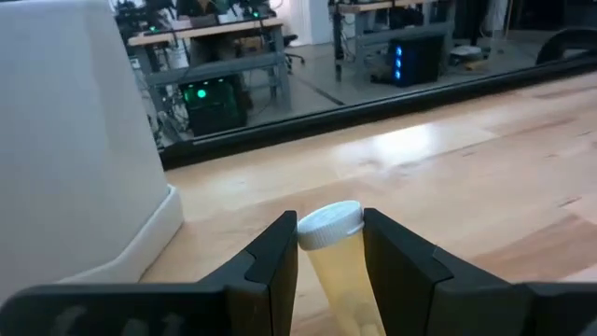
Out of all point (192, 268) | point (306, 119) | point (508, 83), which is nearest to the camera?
point (192, 268)

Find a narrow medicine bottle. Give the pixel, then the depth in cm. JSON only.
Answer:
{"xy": [333, 257], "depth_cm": 10.6}

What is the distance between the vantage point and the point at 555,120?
0.979ft

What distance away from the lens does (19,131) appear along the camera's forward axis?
4.63 inches

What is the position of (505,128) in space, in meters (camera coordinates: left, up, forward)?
(-0.201, 0.042, 0.296)

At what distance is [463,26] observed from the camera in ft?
13.67

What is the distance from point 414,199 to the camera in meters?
0.21

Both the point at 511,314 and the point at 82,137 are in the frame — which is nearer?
the point at 511,314

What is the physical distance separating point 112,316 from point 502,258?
0.18m

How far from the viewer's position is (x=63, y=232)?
142 mm

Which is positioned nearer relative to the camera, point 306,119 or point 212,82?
point 306,119

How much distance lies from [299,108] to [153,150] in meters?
3.01

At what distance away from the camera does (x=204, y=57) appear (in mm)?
2723

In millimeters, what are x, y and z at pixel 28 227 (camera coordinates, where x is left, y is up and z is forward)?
(120, -25, 131)

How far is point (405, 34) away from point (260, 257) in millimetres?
3794

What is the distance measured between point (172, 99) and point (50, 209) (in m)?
2.68

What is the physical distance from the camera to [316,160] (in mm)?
283

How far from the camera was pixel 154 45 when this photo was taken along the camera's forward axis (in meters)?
2.52
